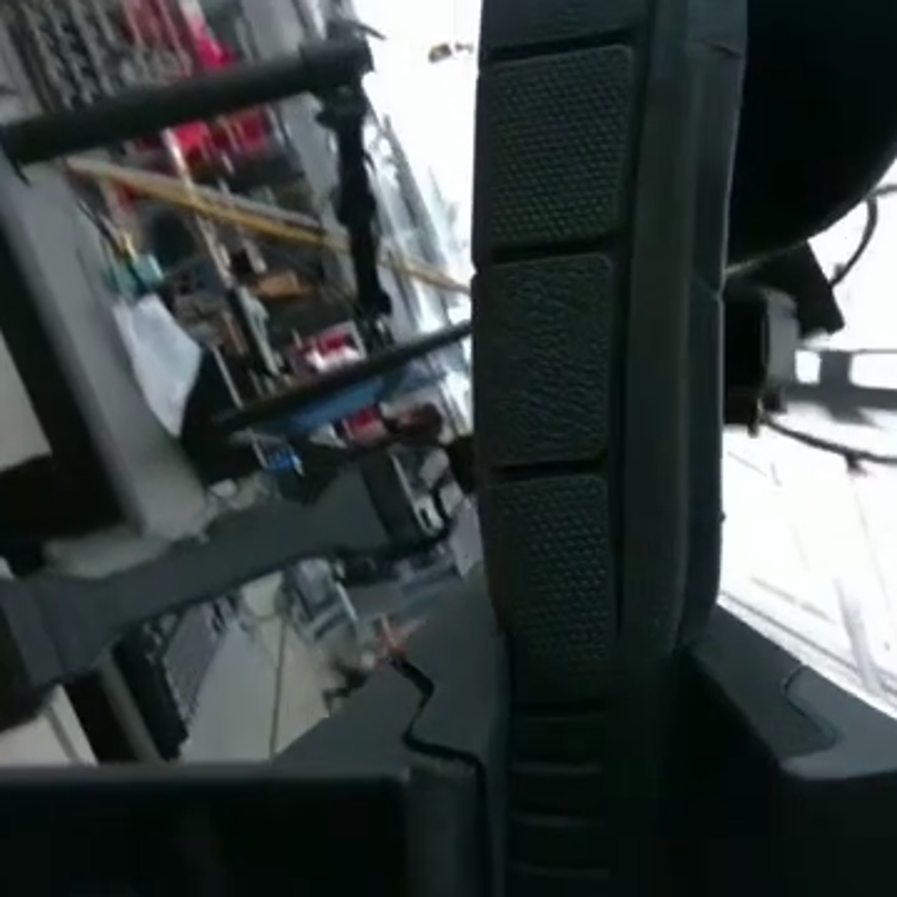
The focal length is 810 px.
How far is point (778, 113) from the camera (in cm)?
12.3
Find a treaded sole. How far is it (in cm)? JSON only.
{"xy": [614, 73], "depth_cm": 8.3}
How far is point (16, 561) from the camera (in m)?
0.78
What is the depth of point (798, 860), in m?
0.06
